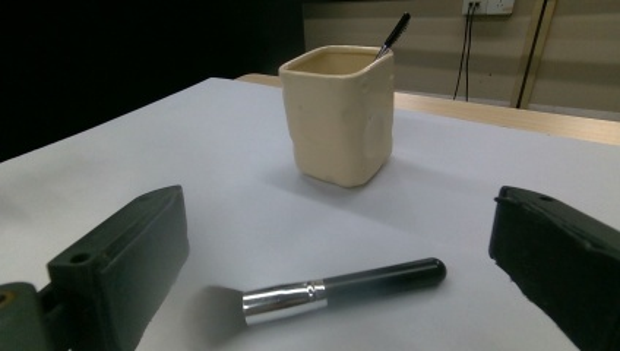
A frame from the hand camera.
(1) Could a parallel gripper set to 200 mm close around the cream square cup?
Solution: Yes
(2) Of the two, the cream square cup and the makeup brush @ (x=326, y=290), which one is farther back?
Solution: The cream square cup
(3) what is distance of the thin black-handled brush @ (x=394, y=35) to the camera
Solution: 263 mm
(4) Estimate the true distance between the cream square cup @ (x=341, y=113) and the makeup brush @ (x=326, y=290).
Solution: 130 mm
